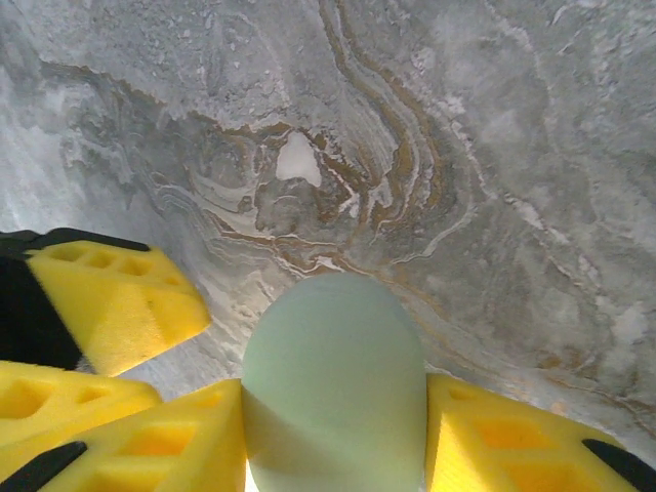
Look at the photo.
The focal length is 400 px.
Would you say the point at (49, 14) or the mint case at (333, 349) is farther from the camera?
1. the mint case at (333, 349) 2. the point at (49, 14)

2. the point at (49, 14)

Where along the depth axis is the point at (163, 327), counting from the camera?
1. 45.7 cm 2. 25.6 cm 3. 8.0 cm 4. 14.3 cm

4. 14.3 cm

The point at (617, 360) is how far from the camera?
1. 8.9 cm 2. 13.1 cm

1. 8.9 cm

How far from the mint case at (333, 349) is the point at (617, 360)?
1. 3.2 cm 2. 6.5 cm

2. 6.5 cm

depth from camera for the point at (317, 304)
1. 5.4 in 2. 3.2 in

2. 3.2 in

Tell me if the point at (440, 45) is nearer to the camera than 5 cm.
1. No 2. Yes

1. No

